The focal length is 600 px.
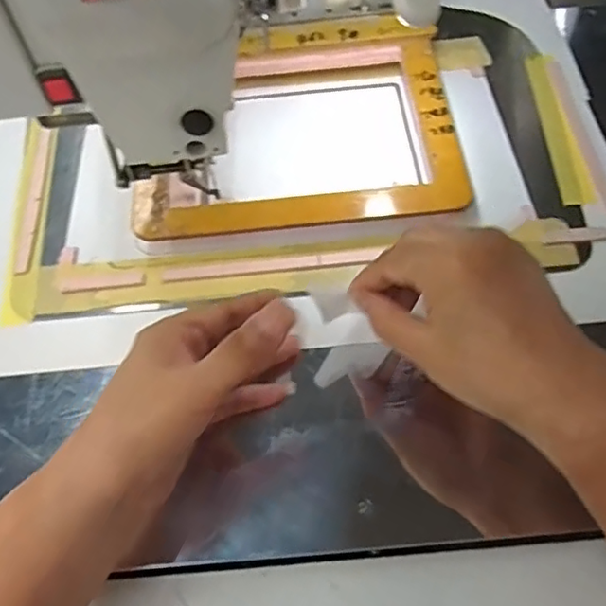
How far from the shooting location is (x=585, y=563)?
32.5 centimetres

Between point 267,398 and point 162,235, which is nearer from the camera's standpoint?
point 267,398

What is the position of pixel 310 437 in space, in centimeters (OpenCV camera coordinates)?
(0.4, 8.0, 35.7)

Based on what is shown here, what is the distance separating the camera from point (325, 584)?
1.082 feet

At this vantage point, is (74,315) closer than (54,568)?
No

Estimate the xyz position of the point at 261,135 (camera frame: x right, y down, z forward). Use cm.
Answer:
(-3.4, -13.6, 49.1)

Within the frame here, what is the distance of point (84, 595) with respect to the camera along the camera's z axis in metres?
0.28

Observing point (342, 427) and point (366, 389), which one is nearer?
point (342, 427)

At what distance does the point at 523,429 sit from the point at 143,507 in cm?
17.9

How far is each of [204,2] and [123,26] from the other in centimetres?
4.1

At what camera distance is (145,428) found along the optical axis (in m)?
0.27

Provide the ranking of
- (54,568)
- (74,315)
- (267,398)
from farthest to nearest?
(74,315) > (267,398) > (54,568)

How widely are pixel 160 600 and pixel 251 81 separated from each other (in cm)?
38.6

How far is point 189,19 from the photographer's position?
28.5 centimetres

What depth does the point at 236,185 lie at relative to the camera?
0.47 meters

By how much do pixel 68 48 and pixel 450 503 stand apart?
1.139 ft

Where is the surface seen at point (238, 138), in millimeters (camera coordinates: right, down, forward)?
(-52, -133, 488)

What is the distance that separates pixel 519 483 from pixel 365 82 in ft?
1.11

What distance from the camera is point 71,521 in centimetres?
25.9

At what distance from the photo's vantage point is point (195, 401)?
0.28 meters

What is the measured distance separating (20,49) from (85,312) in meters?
0.17

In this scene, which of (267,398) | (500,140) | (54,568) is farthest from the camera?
(500,140)

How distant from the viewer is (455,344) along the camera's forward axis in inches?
10.84
